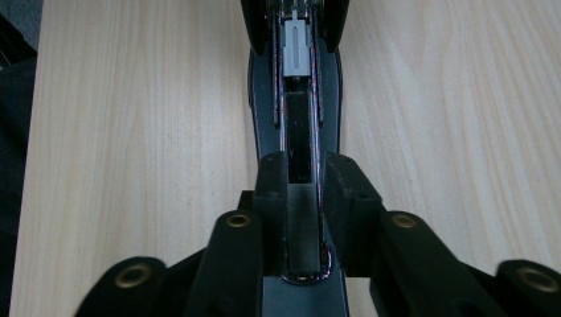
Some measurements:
The open staple channel located at x=298, y=152 to the grey pusher block located at x=295, y=50, how far?
A) 4.3in
B) 2.0in
-> B)
Can you measure point x=143, y=32 to point x=373, y=75?
A) 5.9in
B) 10.9in
C) 19.8in
D) 3.3in
-> A)
Any idea how far point x=117, y=62 is from point x=537, y=122?
A) 14.9in
B) 10.1in
-> B)
